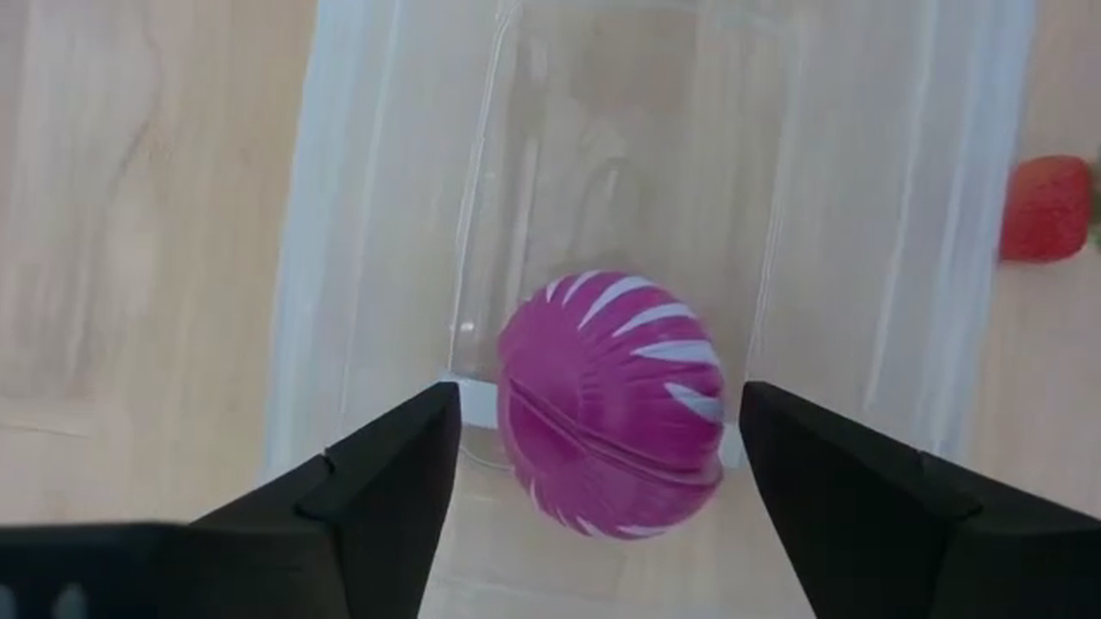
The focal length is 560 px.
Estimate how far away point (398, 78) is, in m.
0.153
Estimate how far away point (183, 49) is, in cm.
15.6
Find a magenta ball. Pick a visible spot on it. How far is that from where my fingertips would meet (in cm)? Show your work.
Where the fingertips would meet: pixel (606, 412), depth ≈ 11.0 cm
Magenta ball: pixel (613, 404), depth ≈ 10.4 cm
Ahead = object depth - fingertip depth = 10.4 - 11.0 = -0.6 cm
Right of the fingertips ≈ 0.1 cm
Down from the fingertips ≈ -0.2 cm
Straight-line distance = √(ahead² + right² + down²) = √((-0.6)² + 0.1² + (-0.2)²) = 0.6 cm
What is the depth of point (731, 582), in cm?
15.0
